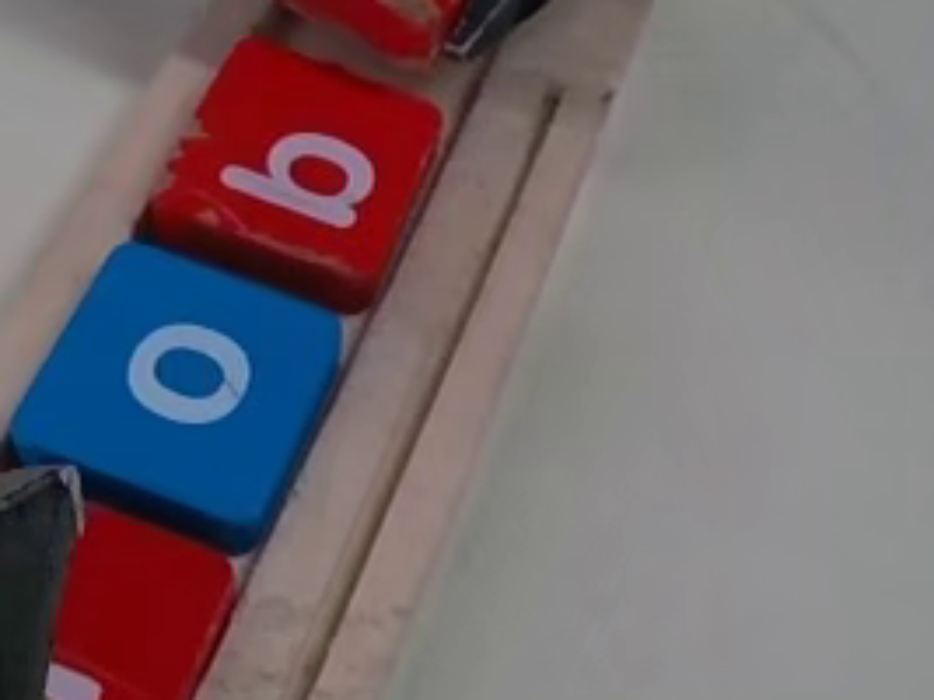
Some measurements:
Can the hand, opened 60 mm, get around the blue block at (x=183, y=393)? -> Yes
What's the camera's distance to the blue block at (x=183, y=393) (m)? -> Approximately 0.162 m
